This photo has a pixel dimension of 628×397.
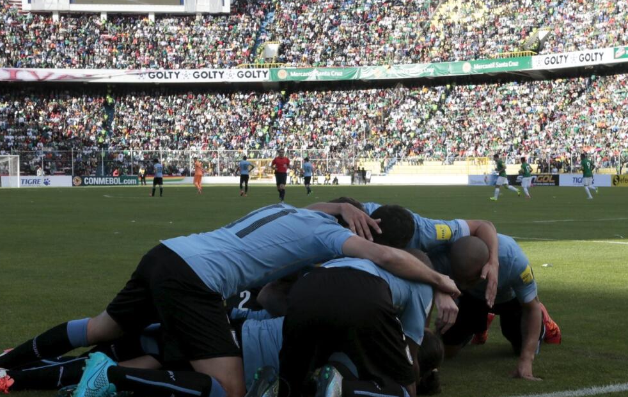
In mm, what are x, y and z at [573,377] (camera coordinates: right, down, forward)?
(1681, 1158, 6095)

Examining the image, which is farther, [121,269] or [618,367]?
[121,269]

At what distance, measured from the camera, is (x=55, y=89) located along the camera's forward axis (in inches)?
2652

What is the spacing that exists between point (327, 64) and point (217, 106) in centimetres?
869

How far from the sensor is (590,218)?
22.9m

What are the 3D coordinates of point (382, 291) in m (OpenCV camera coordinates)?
(0.38, 0.51, 5.20)

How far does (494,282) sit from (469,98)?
5996cm

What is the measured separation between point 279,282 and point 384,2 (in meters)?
68.8

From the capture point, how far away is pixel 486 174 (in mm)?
56027

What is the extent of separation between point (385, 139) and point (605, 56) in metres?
15.3

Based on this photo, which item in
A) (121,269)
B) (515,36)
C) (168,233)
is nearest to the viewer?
(121,269)

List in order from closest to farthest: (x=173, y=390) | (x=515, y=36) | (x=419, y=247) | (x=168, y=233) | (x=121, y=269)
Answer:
(x=173, y=390) < (x=419, y=247) < (x=121, y=269) < (x=168, y=233) < (x=515, y=36)

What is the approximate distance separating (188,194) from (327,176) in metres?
19.9

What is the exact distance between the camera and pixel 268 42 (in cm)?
7123

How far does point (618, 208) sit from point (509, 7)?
4293 cm

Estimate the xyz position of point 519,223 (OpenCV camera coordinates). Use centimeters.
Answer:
(467, 57, 2134)

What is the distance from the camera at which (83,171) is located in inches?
2347

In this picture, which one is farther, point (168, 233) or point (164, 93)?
point (164, 93)

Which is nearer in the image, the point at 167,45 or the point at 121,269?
the point at 121,269

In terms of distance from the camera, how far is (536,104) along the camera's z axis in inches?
2412

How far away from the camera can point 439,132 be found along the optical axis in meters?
63.2

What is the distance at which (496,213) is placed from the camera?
24.9 metres

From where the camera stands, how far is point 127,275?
11.6 m
